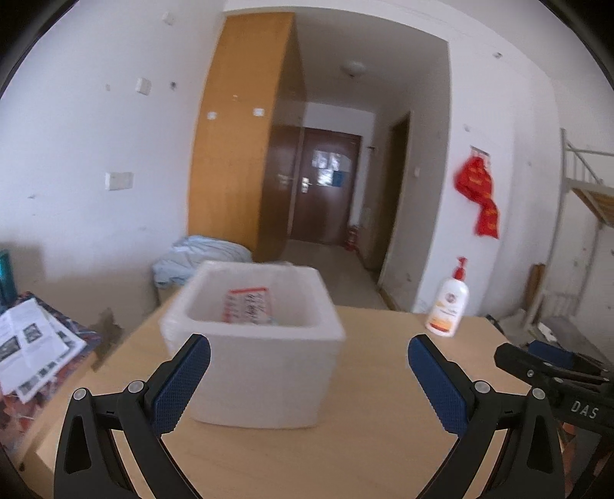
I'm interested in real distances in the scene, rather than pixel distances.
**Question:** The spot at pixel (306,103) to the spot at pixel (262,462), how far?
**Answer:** about 14.5 ft

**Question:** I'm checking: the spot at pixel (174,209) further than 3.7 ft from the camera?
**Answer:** yes

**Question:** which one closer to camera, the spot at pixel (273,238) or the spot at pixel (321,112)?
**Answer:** the spot at pixel (273,238)

